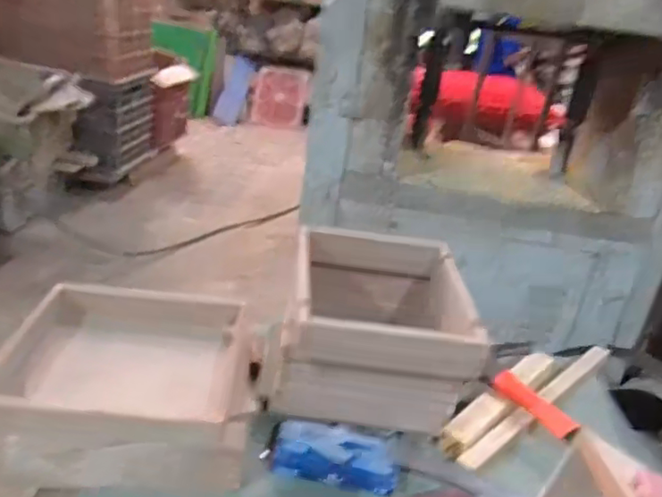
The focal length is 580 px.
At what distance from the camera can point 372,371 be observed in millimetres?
614

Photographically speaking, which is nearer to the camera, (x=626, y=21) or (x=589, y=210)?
(x=626, y=21)

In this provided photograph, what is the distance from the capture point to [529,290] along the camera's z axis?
4.206 feet

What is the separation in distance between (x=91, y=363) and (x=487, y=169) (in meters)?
1.042

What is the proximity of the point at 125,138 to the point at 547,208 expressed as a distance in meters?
1.927

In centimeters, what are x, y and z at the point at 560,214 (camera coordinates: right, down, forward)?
(49.0, -7.3, 123.9)

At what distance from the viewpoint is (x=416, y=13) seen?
1.135m

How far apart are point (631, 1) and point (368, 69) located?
0.479 metres

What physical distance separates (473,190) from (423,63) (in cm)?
29.7

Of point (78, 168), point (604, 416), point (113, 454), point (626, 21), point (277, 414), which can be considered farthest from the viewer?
point (78, 168)

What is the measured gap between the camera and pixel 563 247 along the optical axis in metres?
1.254

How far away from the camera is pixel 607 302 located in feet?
4.263

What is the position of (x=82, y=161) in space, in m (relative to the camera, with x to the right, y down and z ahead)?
(-0.970, -0.340, 2.266)

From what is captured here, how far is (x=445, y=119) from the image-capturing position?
2201mm

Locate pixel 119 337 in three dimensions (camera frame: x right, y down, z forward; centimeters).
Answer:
(-25.5, 10.7, 69.8)

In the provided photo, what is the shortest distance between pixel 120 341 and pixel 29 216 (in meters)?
1.658

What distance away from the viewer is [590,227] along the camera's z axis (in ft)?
4.029

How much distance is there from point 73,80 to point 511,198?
1679mm

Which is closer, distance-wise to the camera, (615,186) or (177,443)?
(177,443)

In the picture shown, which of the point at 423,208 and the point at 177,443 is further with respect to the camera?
the point at 423,208

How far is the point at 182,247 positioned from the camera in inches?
80.19

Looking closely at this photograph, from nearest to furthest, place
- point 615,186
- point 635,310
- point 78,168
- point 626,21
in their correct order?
1. point 626,21
2. point 615,186
3. point 635,310
4. point 78,168

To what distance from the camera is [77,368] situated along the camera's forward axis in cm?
62.0
